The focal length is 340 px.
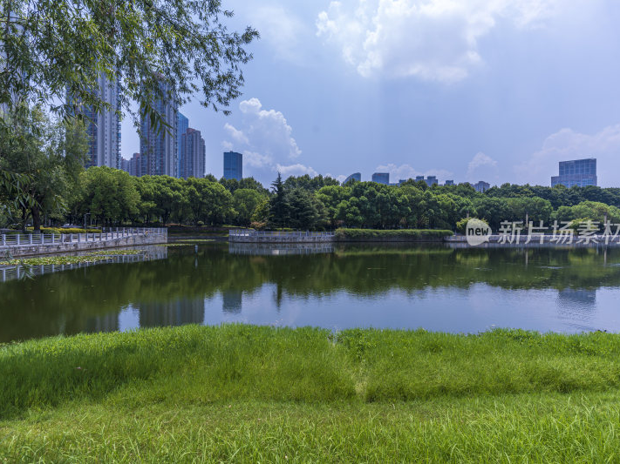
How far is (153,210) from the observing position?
52.4 meters

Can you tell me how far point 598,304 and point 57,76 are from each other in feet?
51.9

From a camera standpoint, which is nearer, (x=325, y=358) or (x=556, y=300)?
(x=325, y=358)

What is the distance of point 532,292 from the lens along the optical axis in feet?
44.2

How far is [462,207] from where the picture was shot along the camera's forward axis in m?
63.1

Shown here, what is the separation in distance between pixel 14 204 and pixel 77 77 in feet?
5.93

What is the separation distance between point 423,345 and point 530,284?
12912 mm

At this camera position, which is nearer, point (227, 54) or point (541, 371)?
point (541, 371)

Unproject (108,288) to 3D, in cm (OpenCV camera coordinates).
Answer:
(-786, 222, 1312)

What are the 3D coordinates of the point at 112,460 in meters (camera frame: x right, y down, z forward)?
(-1.25, 1.44, 2.12)

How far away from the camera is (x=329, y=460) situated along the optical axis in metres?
2.18

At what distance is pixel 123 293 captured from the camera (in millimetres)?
12352

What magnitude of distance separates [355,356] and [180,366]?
251cm

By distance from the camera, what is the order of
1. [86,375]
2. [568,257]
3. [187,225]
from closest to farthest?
[86,375], [568,257], [187,225]

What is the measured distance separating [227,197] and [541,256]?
46139 millimetres

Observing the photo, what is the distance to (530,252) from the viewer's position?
118ft

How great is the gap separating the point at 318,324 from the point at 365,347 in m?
3.43

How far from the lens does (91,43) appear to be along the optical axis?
4082 mm

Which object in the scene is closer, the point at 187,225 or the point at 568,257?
the point at 568,257

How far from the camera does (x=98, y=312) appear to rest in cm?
987

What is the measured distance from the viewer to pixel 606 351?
5509mm

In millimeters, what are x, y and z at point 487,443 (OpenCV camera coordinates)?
(1164, 1387, 2195)

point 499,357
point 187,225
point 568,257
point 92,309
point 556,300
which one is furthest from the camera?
point 187,225
